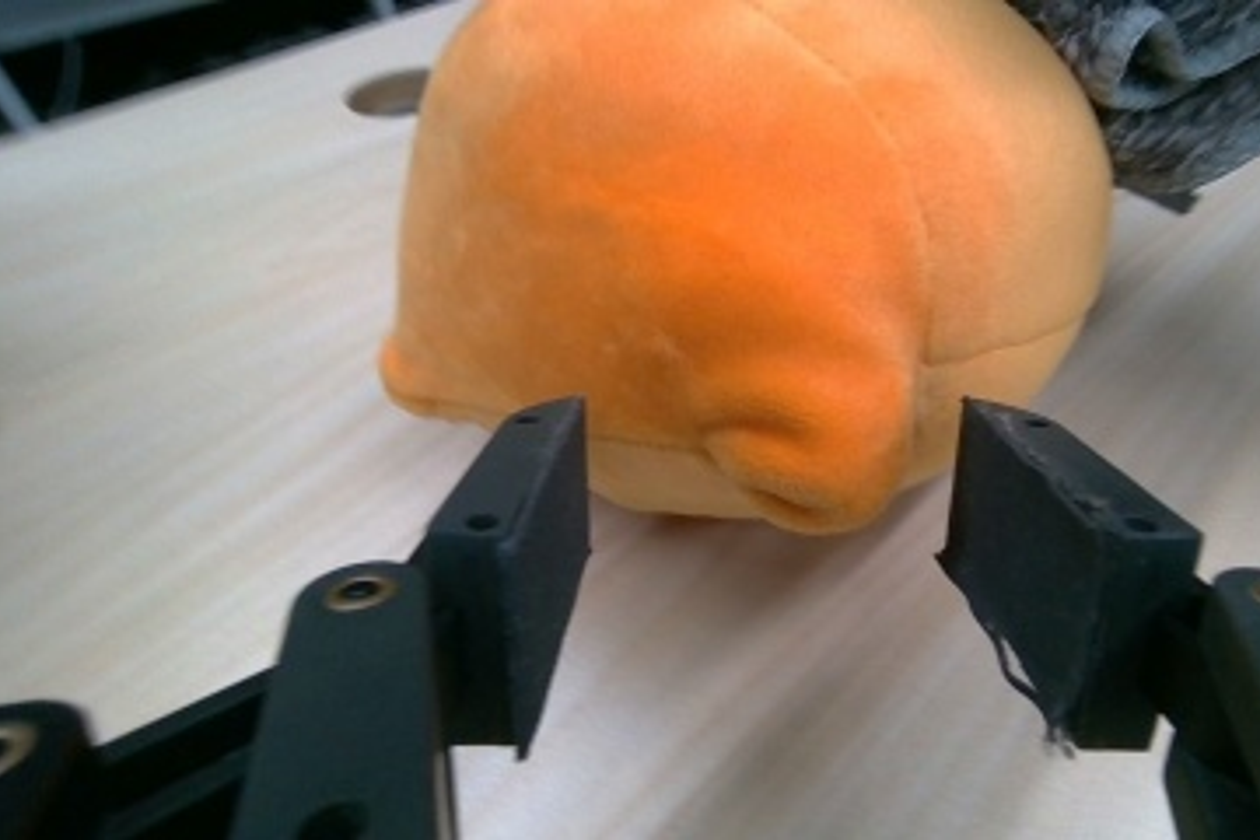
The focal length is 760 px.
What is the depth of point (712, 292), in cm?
11.3
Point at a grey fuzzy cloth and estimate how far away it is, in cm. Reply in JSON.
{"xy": [1209, 75], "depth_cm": 13.3}
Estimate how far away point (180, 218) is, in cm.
26.2
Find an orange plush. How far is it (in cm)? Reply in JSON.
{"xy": [754, 211], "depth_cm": 11.2}
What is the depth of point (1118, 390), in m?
0.196
